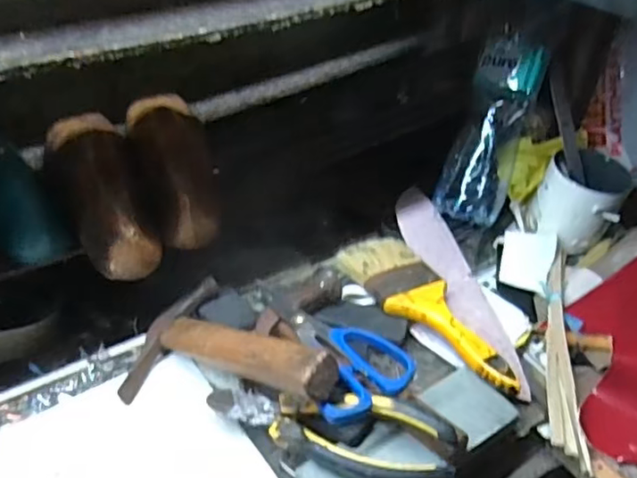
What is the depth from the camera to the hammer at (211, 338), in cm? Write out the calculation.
Opposite edges: (121, 383), (337, 378)
Physical size across the line of sight ≈ 17.1 cm
Apparent size = √((337 − 121)² + (383 − 378)²) = 216 px
Focal length ≈ 580 px
Depth = focal length × physical size ÷ apparent size = 580 × 17.1 ÷ 216 = 45.9 cm
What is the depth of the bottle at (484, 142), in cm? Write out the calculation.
Opposite edges: (522, 35), (459, 221)
Physical size across the line of sight ≈ 22.0 cm
Apparent size = √((522 − 459)² + (221 − 35)²) = 196 px
Depth = focal length × physical size ÷ apparent size = 580 × 22.0 ÷ 196 = 65.1 cm
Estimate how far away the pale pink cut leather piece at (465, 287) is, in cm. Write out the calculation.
Opposite edges: (400, 195), (530, 401)
Physical size across the line of sight ≈ 25.6 cm
Apparent size = √((530 − 400)² + (401 − 195)²) = 244 px
Depth = focal length × physical size ÷ apparent size = 580 × 25.6 ÷ 244 = 60.9 cm
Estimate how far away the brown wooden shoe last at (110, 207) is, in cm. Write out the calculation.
Opposite edges: (70, 117), (130, 280)
Physical size across the line of sight ≈ 14.2 cm
Apparent size = √((130 − 70)² + (280 − 117)²) = 174 px
Depth = focal length × physical size ÷ apparent size = 580 × 14.2 ÷ 174 = 47.3 cm
